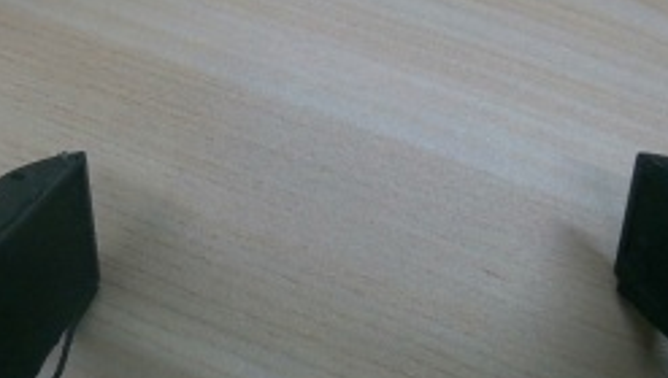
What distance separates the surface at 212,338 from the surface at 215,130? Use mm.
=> ~39 millimeters
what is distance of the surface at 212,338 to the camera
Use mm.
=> ~98 millimeters
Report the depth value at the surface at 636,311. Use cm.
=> ~10.3 centimeters
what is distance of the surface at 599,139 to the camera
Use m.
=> ~0.116 meters
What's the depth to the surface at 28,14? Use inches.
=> ~4.8 inches
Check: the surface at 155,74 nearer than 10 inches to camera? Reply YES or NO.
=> YES
